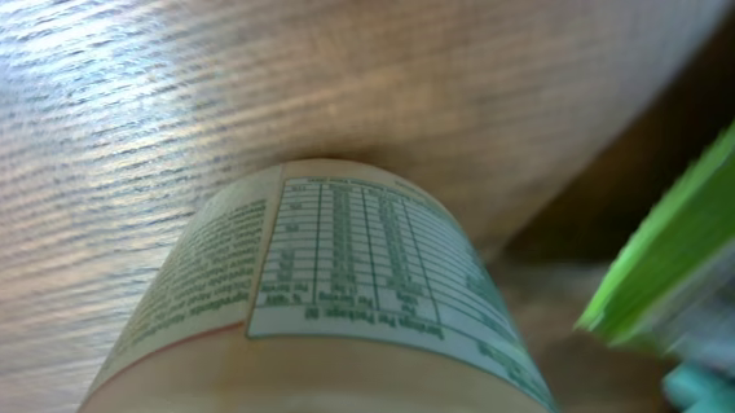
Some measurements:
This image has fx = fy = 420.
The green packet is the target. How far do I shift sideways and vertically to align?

right: 6.7cm, then up: 2.5cm

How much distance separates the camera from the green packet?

8.0cm

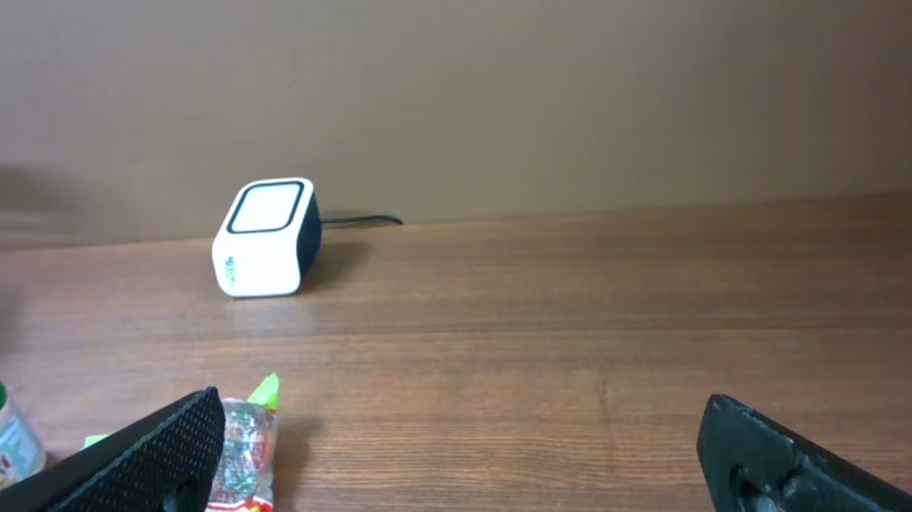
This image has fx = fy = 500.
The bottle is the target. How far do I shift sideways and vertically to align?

left: 27.6cm, then down: 17.0cm

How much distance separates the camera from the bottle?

30.0cm

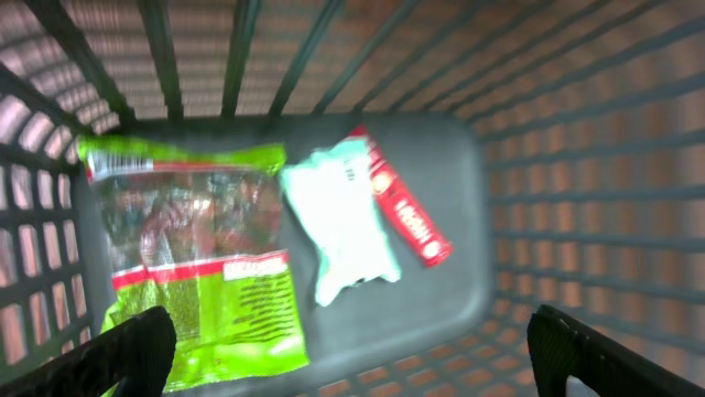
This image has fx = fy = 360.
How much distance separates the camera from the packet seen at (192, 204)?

23.8cm

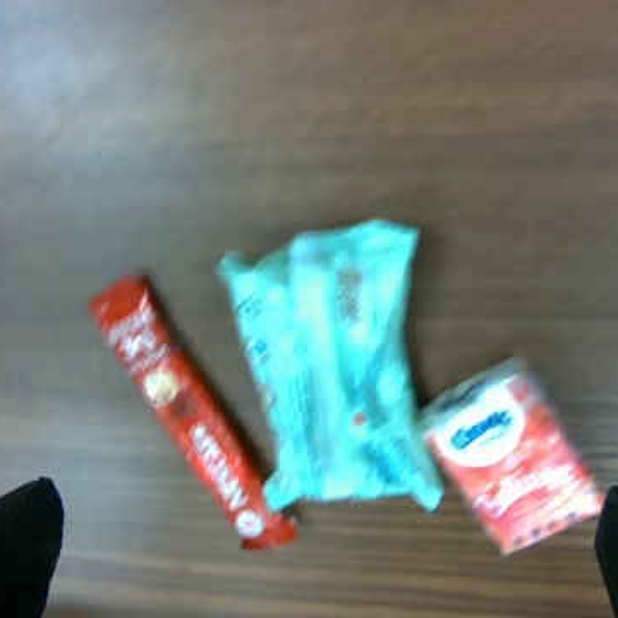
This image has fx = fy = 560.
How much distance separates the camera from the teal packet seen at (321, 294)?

22.2cm

